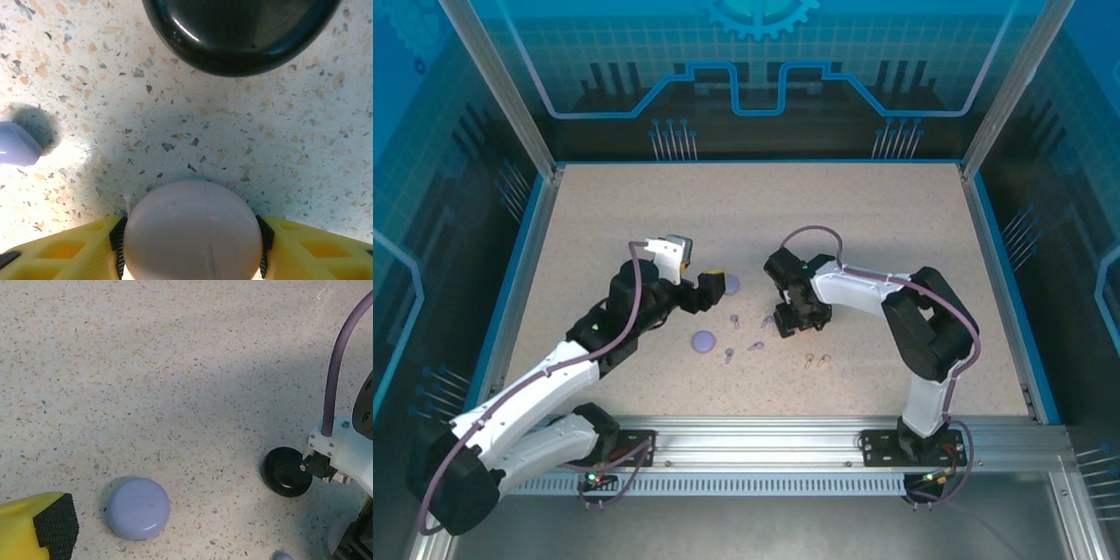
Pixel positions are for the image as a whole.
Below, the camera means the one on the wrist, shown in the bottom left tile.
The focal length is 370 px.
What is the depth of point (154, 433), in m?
0.356
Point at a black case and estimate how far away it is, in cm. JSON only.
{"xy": [287, 471], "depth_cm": 34.6}
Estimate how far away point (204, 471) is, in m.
0.344
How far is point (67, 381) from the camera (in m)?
0.369
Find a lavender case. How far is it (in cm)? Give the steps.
Position in the image: (137, 508)
Edges: (104, 508), (170, 508)
Apparent size = 170 - 104 = 66 px
Real size ≈ 5.1 cm
Depth = focal length * real size / apparent size = 370 * 5.1 / 66 = 28.6 cm
